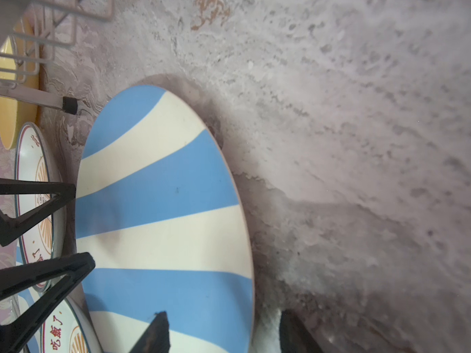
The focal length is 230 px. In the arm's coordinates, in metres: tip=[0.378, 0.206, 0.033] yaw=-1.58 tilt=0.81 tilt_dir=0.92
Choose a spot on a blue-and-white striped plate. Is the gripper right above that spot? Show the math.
Blue-and-white striped plate: pixel (162, 225)
Spot straight below the gripper: (240, 310)
Gap right in the image ≈ -0.060 m
Gap up in the image ≈ 0.031 m
Image right, in the arm's axes = (cos(yaw), sin(yaw)) = (cos(-1.58), sin(-1.58)) = (-0.009, -1.000)
Image up, in the arm's axes = (-sin(yaw), cos(yaw)) = (1.000, -0.009)
Move = gap right × image right + gap up × image up = -0.060 × (-0.009, -1.000) + 0.031 × (1.000, -0.009) = (0.032, 0.060) m
New position = tip + move = (0.378, 0.206) + (0.032, 0.060) = (0.410, 0.266) m
Length of the move = √(0.032² + 0.060²) = 0.068 m
Lined up (within 0.02 m)? 0.068 ≥ 0.02, so no
